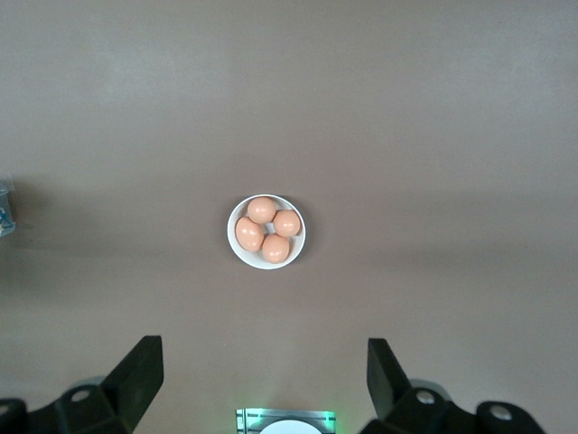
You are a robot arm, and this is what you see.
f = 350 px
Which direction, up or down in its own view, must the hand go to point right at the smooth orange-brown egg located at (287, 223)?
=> Up.
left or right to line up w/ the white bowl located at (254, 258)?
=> Left.
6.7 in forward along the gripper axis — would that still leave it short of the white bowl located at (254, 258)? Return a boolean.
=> True
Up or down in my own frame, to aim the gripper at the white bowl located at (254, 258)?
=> Down.
